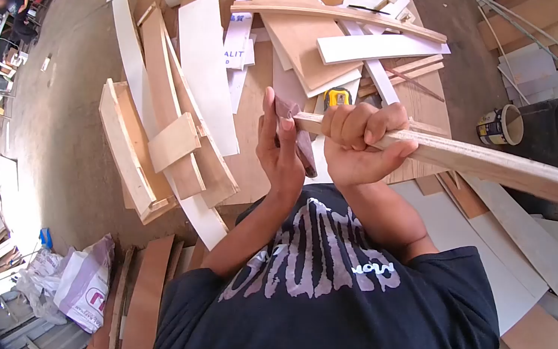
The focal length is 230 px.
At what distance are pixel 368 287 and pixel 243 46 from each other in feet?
2.219

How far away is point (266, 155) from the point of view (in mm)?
335

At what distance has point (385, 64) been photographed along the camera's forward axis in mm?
661

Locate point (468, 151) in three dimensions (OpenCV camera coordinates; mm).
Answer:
(147, -13, 134)

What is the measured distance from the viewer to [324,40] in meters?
0.564

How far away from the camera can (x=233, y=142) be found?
0.614 meters

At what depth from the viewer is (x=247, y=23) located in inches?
23.93

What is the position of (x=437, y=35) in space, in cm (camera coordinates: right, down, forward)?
(60.8, -52.2, 60.9)

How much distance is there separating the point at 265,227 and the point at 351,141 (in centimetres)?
21.0

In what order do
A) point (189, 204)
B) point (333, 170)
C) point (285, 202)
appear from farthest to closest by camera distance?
point (189, 204) → point (285, 202) → point (333, 170)

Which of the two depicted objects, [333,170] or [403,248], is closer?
[333,170]

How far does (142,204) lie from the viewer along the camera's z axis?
63.6 cm

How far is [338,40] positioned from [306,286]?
62.6 centimetres

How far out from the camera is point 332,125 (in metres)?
0.235

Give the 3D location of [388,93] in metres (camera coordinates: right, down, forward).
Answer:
(0.338, -0.246, 0.621)

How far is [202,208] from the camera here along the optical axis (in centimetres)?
65.3

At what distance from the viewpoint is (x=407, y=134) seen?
18.2 centimetres

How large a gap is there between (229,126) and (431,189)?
1.340m

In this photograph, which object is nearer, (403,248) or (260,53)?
(403,248)

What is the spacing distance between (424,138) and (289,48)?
0.563 m

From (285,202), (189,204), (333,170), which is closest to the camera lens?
(333,170)

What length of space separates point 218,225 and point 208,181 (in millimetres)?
137
